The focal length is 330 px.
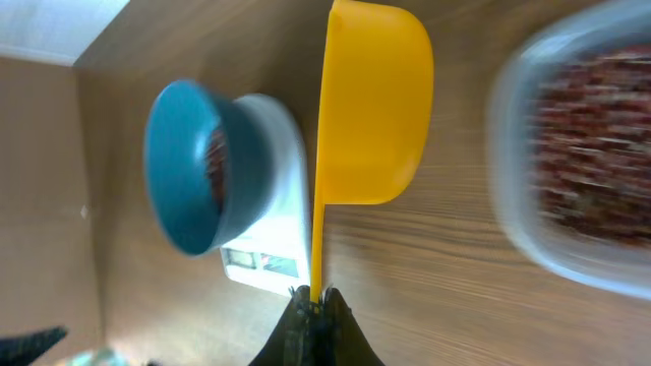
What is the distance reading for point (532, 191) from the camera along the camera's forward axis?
0.17m

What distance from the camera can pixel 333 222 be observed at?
330mm

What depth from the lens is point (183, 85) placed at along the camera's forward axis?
30.5 centimetres

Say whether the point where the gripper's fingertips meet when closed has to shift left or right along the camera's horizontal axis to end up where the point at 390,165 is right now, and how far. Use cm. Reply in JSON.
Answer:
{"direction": "right", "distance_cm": 2.0}

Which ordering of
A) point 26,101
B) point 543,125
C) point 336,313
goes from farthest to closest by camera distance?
point 26,101 → point 543,125 → point 336,313

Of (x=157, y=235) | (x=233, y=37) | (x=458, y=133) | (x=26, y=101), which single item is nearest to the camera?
(x=458, y=133)

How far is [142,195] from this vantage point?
2.173 ft

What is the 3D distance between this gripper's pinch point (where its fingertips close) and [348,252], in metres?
0.23

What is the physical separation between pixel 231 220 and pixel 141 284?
1.848 feet

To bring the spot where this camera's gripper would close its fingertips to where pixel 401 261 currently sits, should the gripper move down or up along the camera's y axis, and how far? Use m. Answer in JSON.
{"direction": "down", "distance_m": 0.033}

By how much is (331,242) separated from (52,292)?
3.099ft

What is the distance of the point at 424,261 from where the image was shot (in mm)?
268

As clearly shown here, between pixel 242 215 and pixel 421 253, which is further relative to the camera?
pixel 242 215

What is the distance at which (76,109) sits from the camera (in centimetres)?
92.8

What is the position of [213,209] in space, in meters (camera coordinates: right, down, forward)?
(-0.129, 0.032, 0.388)

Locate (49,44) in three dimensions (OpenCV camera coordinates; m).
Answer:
(-0.656, -0.332, 0.786)

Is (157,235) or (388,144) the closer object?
(388,144)

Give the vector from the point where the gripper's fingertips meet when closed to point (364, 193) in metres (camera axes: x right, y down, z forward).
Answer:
(0.013, -0.031, 0.005)

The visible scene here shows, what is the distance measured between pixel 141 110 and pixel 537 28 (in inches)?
25.50

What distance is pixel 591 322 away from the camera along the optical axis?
198 mm

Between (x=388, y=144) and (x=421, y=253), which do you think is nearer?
(x=388, y=144)

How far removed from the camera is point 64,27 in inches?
28.07

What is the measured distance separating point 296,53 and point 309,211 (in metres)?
0.17

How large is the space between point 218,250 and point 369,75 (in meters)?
0.44

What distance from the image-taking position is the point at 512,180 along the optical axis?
0.16 m

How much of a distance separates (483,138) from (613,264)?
115 millimetres

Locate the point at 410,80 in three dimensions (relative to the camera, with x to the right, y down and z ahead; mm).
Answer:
(25, -29, 95)
